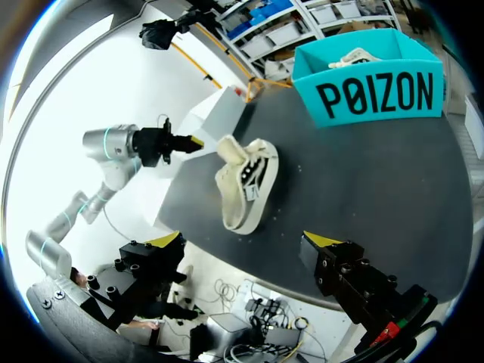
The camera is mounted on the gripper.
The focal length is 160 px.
How long is the shoe @ (246, 179) please? (Unit: cm) Roughly is fine. -> 21 centimeters
Do you know how wide the shoe @ (246, 179) is? (Unit: cm) Roughly is fine. -> 13 centimeters
